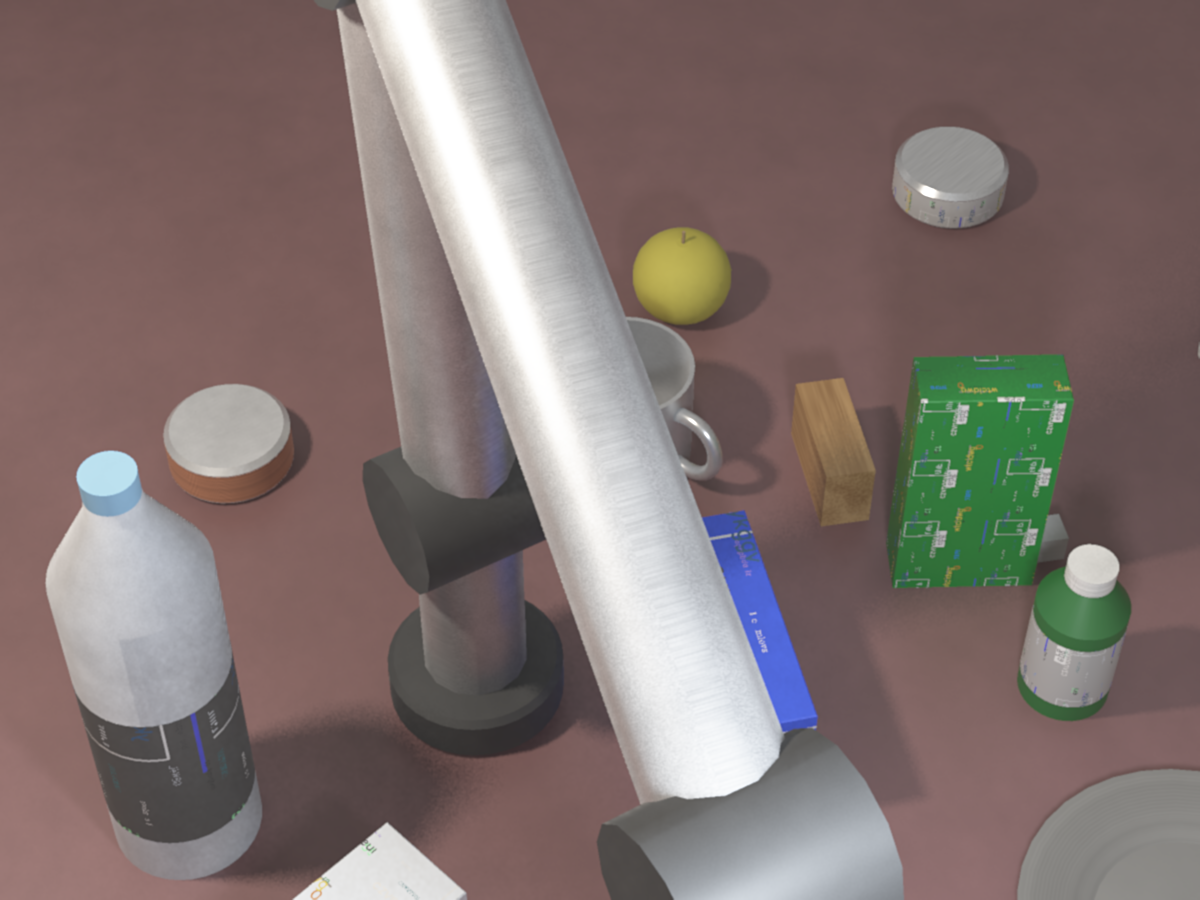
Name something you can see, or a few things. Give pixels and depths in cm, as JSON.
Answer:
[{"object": "can", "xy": [950, 177], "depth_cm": 171.1}, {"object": "block", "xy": [832, 452], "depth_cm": 150.4}]

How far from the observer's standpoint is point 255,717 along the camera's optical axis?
1422mm

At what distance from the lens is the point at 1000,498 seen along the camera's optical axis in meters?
1.427

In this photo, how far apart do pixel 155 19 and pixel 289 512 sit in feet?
1.839

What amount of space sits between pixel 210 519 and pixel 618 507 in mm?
673

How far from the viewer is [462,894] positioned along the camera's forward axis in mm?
1249

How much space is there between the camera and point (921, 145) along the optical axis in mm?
1735

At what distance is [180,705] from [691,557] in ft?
1.367

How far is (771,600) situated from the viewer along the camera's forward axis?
1.366 meters

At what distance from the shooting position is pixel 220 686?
4.084 ft

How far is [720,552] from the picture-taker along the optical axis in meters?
1.391

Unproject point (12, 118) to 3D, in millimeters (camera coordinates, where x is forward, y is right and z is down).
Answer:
(1808, -465, -262)

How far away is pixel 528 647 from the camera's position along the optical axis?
55.70 inches

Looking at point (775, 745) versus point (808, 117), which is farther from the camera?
point (808, 117)

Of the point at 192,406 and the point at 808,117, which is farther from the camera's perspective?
the point at 808,117

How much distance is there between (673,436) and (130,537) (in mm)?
464

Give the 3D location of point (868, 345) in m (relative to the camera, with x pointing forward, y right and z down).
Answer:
(1.641, 0.193, -0.075)

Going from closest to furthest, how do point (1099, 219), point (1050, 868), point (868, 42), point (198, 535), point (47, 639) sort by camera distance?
point (198, 535) → point (1050, 868) → point (47, 639) → point (1099, 219) → point (868, 42)
